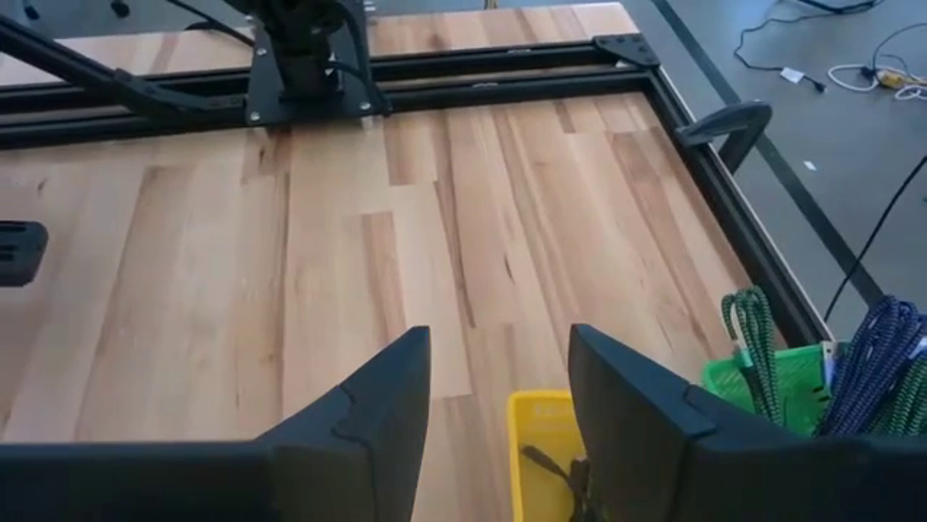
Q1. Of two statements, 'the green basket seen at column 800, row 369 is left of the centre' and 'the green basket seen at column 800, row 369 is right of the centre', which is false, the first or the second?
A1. The first.

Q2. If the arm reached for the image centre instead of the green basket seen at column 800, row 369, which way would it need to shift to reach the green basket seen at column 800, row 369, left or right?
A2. Right.

